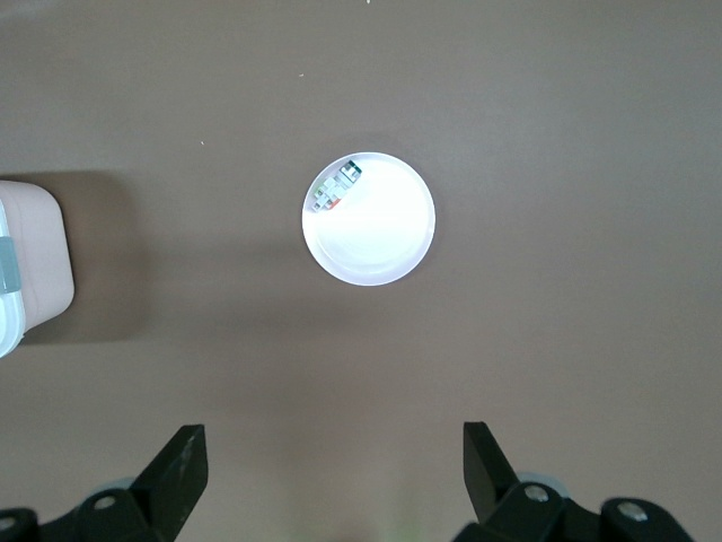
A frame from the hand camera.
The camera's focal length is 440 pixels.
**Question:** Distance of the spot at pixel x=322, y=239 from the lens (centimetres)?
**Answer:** about 62.5 cm

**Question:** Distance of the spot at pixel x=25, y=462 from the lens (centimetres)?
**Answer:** about 71.5 cm

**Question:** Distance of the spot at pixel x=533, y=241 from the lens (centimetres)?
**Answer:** about 62.0 cm

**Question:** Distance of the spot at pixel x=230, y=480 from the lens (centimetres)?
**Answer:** about 70.9 cm

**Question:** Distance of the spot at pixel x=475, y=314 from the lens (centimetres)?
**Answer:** about 64.2 cm

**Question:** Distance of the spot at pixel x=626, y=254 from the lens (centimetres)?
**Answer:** about 61.8 cm

